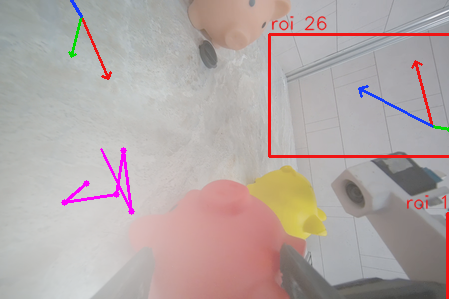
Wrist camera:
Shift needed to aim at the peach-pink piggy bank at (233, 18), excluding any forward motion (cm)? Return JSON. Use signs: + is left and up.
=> {"left_cm": -2.0, "up_cm": 13.5}
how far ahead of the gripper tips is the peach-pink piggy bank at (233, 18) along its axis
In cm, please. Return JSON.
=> {"result_cm": 17.8}
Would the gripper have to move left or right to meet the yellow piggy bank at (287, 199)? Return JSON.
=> {"result": "right"}
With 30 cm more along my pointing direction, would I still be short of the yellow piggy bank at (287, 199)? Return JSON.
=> {"result": false}
